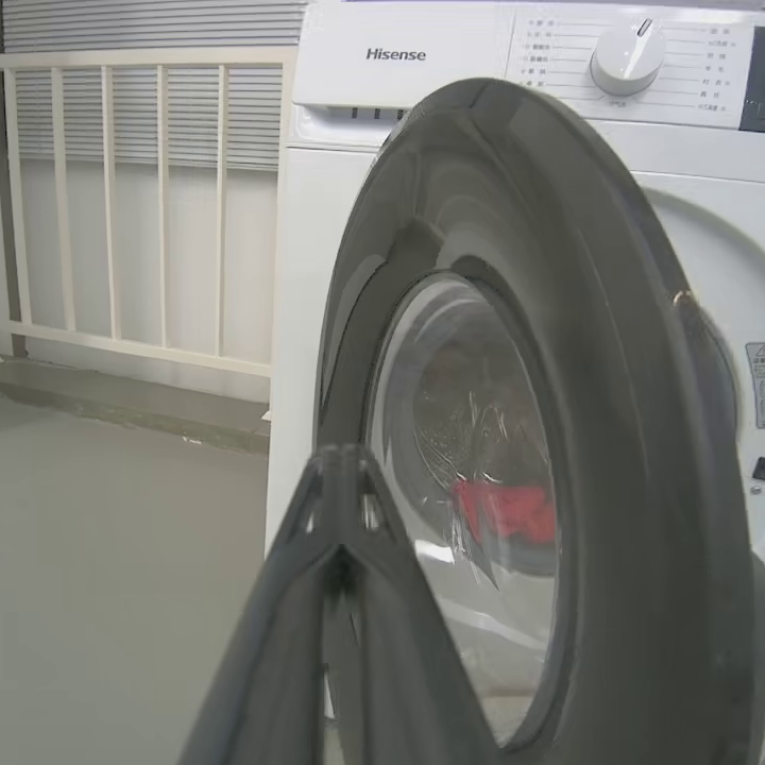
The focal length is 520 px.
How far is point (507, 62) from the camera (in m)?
0.443
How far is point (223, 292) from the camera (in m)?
1.539
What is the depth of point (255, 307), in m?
1.557
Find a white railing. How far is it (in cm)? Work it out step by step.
Position in the image: (157, 60)
Endpoints: (121, 50), (121, 353)
Span in pixels = 353 - 50 = 303 px
Real span ≈ 86.5 cm
Distance from the camera = focal length × real span / span in pixels = 520 × 86.5 / 303 = 148.4 cm
